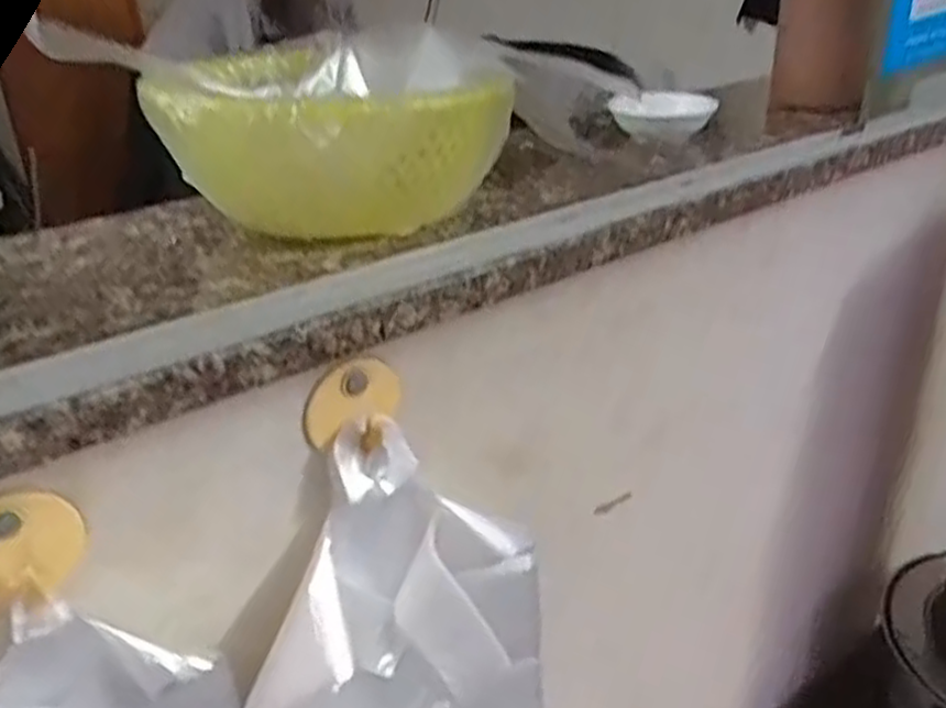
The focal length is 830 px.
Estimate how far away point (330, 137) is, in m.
0.379
